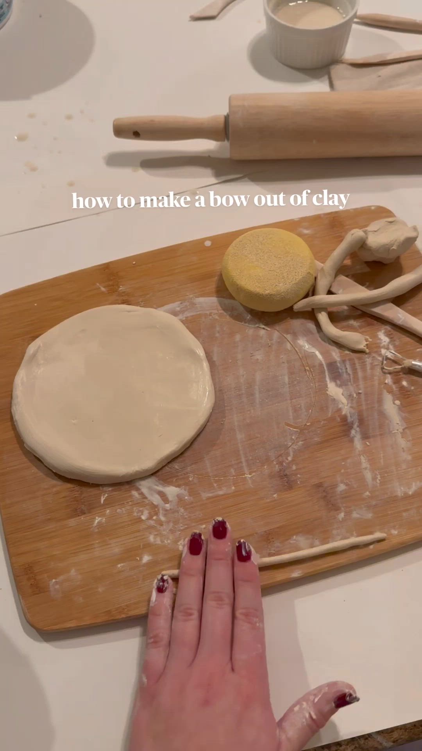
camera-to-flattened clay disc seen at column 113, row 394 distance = 532 millimetres
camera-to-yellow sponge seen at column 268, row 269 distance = 555 millimetres
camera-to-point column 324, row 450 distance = 522 millimetres
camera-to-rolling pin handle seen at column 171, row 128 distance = 626 millimetres
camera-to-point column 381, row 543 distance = 494 millimetres
